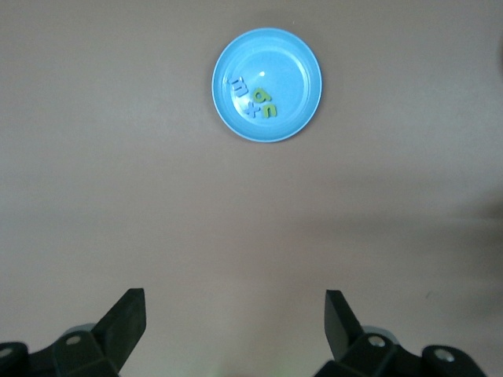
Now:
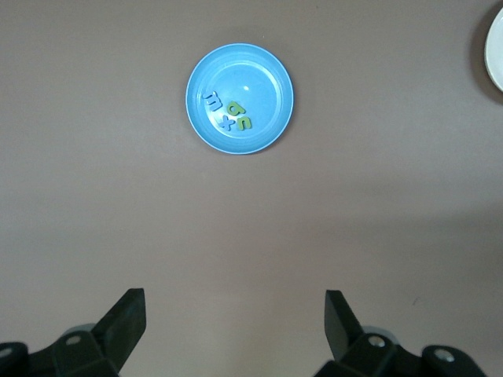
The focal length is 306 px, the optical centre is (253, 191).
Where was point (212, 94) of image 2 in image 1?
[238, 80]
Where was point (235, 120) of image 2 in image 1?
[260, 107]
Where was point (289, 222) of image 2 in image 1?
[309, 212]
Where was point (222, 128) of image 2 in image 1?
[246, 115]
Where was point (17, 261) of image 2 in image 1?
[35, 240]
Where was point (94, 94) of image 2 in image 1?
[117, 74]
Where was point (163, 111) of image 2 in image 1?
[188, 95]
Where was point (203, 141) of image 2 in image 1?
[227, 127]
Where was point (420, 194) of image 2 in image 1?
[441, 190]
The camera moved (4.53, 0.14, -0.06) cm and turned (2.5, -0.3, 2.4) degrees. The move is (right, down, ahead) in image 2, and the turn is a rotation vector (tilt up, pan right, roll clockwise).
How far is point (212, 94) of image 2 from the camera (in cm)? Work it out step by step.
Same point in image 1: (238, 80)
Lens distortion: small
Without the rotation = (238, 80) rotated by (-2.5, 0.3, -2.4) degrees = (236, 96)
Disparity in x = 236 - 212 = 24 px
Pixels from centre = 236 - 253 = -17 px
Depth = (focal length · move right - pixels from centre · move ahead) / disparity = (306 · 4.53 - (-17) · (-0.06)) / 24 = (1386.18 - 1.02) / 24 = 1385.16 / 24 = 57.7 cm
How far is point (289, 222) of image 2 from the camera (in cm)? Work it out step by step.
Same point in image 1: (309, 212)
Lens distortion: small
Without the rotation = (309, 212) rotated by (-2.5, 0.3, -2.4) degrees = (312, 223)
Disparity in x = 312 - 289 = 23 px
Pixels from centre = 312 - 253 = 59 px
Depth = (focal length · move right - pixels from centre · move ahead) / disparity = (306 · 4.53 - 59 · (-0.06)) / 23 = (1386.18 - (-3.54)) / 23 = 1389.72 / 23 = 60.4 cm
